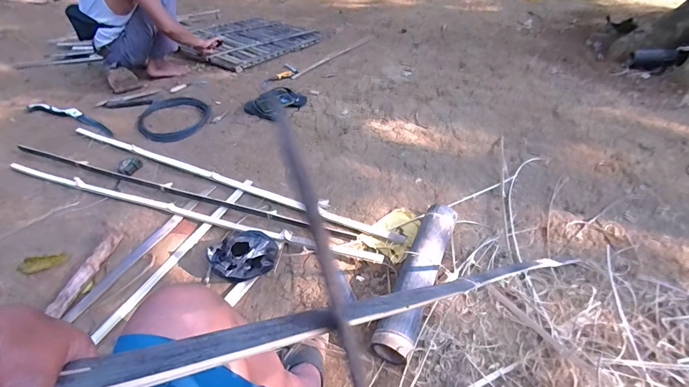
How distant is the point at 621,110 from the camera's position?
1606 millimetres

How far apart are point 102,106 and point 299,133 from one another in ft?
3.270

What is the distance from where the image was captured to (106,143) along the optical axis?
4.860ft

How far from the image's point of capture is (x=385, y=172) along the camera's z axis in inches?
51.77

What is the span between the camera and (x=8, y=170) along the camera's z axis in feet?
4.564

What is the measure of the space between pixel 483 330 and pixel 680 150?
1268mm

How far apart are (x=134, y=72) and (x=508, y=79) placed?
2.055 metres

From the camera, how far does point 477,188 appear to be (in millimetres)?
1223

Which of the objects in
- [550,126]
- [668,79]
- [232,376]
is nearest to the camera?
[232,376]

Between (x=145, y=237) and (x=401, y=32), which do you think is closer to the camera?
(x=145, y=237)

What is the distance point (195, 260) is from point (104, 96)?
124.2 cm

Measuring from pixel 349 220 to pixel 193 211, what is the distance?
0.553 meters

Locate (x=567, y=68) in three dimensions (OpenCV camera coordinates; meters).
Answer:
(1.370, -0.765, 2.094)

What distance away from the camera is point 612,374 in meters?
0.713

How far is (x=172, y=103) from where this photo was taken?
1.718 m

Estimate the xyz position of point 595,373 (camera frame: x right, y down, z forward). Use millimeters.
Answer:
(526, 377, 714)

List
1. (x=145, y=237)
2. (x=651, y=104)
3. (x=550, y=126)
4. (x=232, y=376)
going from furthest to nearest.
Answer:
(x=651, y=104) > (x=550, y=126) > (x=145, y=237) > (x=232, y=376)

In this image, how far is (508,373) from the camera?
2.579 ft

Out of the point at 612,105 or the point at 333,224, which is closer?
the point at 333,224

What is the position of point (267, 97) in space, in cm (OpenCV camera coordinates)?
(-38.6, -48.0, 171.1)

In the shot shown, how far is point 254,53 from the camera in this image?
7.195 ft

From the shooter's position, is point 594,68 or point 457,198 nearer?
point 457,198

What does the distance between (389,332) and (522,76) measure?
1756 mm
